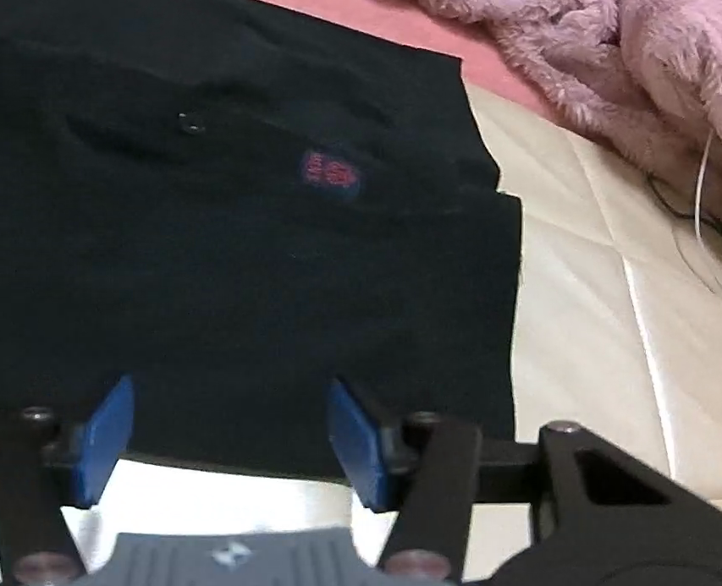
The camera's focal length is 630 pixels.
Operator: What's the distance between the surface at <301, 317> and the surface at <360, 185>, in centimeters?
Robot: 8.9 centimeters or so.
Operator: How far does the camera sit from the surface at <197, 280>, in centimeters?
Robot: Around 25.6 centimeters.
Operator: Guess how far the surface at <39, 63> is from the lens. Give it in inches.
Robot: Estimated at 10.4 inches.
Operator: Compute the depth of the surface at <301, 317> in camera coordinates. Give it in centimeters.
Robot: 26.6 centimeters, roughly.
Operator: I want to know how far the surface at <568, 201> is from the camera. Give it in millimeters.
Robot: 433 millimeters, roughly.
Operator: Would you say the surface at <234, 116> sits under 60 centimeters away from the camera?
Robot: Yep
